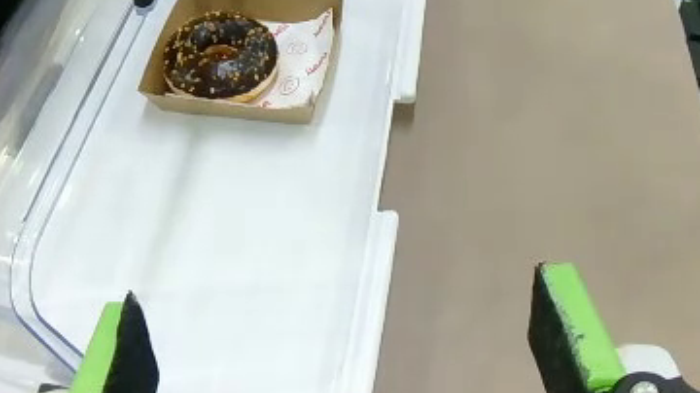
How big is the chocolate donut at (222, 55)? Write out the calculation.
True size ≈ 9.1 cm
Edges: (166, 50), (276, 61)
Size in the image = √((276 − 166)² + (61 − 50)²) = 111 px
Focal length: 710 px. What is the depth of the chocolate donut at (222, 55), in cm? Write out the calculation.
Distance from the camera = focal length × true size / size in the image = 710 × 9.1 / 111 = 58.2 cm
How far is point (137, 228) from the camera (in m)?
0.491
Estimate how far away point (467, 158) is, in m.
0.508
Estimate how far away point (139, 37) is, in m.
0.616
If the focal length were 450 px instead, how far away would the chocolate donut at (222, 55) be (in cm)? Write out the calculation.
Distance from the camera = focal length × true size / size in the image = 450 × 9.1 / 111 = 36.9 cm
